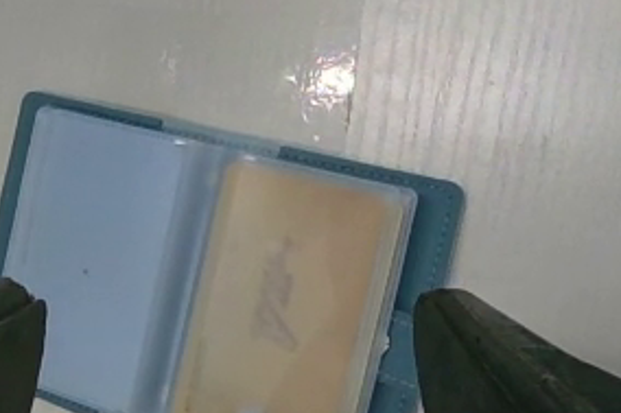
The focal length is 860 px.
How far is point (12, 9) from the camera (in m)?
0.312
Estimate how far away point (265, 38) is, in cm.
27.6
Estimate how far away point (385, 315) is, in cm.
25.2
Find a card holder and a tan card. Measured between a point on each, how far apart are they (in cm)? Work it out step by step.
Card holder: at (228, 280), depth ≈ 27.4 cm
Tan card: at (300, 250), depth ≈ 26.4 cm
Gap in the image plane ≈ 2.5 cm
Depth gap = 27.4 - 26.4 = 1.0 cm
Distance = √(gap in the image plane² + depth gap²) = √(2.5² + 1.0²) = 2.7 cm
